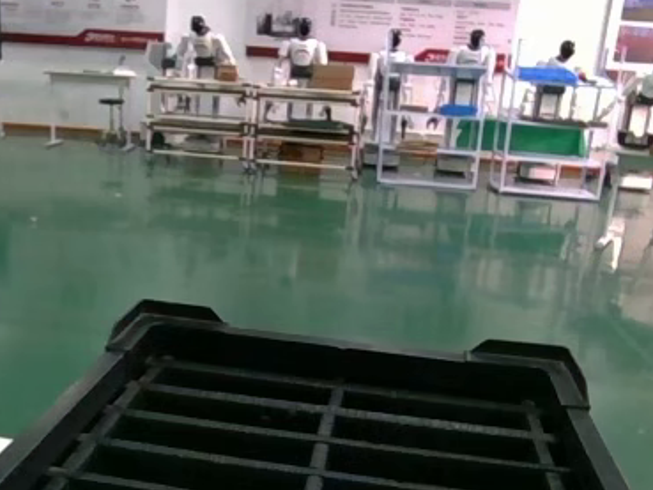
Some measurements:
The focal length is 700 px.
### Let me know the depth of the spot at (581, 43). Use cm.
610.5cm

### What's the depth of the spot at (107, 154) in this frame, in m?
6.229m

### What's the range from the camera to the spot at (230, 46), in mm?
6380mm

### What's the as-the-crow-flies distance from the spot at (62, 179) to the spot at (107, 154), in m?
1.142m

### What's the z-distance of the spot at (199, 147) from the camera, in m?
6.181m

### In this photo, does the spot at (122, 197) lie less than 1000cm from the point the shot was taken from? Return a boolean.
true

